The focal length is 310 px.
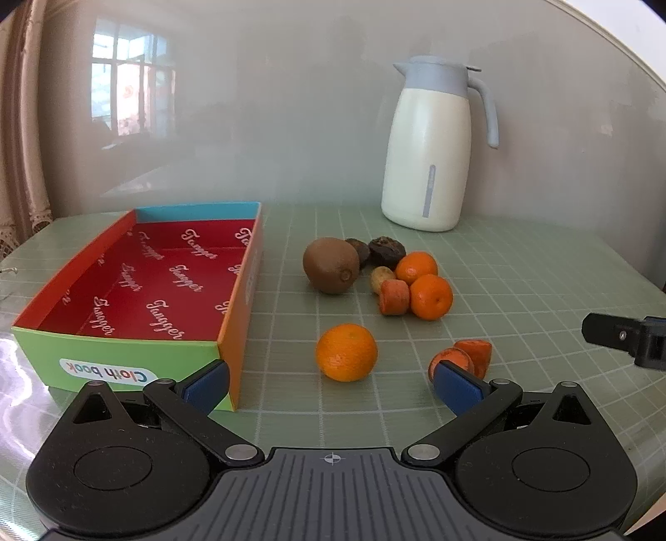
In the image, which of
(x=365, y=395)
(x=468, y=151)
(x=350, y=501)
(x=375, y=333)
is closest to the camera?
(x=350, y=501)

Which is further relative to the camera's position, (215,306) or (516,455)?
(215,306)

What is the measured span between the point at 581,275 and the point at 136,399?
1.764 ft

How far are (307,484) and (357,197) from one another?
539 millimetres

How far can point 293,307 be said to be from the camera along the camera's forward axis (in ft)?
0.897

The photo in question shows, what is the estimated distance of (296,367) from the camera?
213 millimetres

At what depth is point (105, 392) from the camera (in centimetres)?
7.4

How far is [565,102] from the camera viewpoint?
0.432 meters

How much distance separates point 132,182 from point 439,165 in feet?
1.850

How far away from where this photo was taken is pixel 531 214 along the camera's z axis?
1.860 ft

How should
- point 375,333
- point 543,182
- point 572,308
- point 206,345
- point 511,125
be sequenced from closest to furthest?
point 206,345, point 375,333, point 572,308, point 511,125, point 543,182

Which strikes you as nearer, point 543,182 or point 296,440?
point 296,440

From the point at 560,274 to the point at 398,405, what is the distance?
34.9 cm

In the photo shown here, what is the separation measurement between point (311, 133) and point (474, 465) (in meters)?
0.535

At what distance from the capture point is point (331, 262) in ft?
0.892

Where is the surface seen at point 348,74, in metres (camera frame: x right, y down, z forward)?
(0.026, -0.359, 0.436)

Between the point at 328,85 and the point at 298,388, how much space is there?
477mm

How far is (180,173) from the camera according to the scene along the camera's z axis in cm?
50.8

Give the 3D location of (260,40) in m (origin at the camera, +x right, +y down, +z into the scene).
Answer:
(-0.123, -0.419, 0.395)

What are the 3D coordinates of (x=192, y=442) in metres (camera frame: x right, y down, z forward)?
(-0.032, 0.036, 0.061)

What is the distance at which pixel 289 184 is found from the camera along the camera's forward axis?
0.534 metres

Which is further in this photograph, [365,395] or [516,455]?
[365,395]

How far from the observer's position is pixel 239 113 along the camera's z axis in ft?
1.521
